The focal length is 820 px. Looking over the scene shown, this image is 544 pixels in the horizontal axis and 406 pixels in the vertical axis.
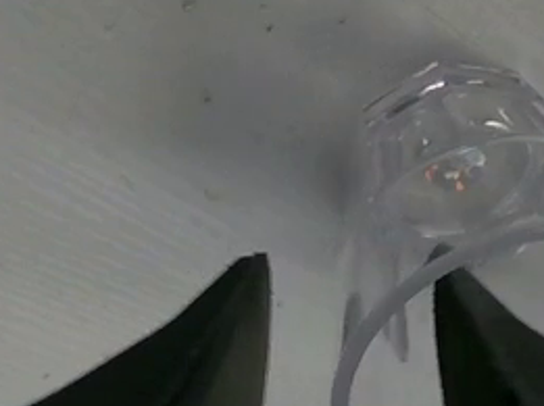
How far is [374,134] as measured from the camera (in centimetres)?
17.2

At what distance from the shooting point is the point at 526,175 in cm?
17.4

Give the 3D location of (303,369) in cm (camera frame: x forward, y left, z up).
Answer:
(21.2, -0.8, -4.2)

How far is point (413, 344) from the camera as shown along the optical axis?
0.679 ft

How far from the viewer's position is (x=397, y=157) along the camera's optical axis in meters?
0.17

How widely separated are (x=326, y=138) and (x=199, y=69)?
30 mm

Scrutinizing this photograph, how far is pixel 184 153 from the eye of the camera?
175mm

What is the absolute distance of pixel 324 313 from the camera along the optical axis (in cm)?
20.1

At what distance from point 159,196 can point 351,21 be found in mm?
57

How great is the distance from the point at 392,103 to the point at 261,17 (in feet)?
0.11

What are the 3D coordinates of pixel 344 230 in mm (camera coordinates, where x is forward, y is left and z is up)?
(187, -17, -6)

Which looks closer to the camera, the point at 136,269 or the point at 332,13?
the point at 332,13

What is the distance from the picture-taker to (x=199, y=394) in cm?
8.7

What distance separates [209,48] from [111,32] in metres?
0.02

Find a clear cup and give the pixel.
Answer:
[505, 242]

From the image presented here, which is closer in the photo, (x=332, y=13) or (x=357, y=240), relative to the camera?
(x=332, y=13)

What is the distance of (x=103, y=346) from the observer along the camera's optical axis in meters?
0.20
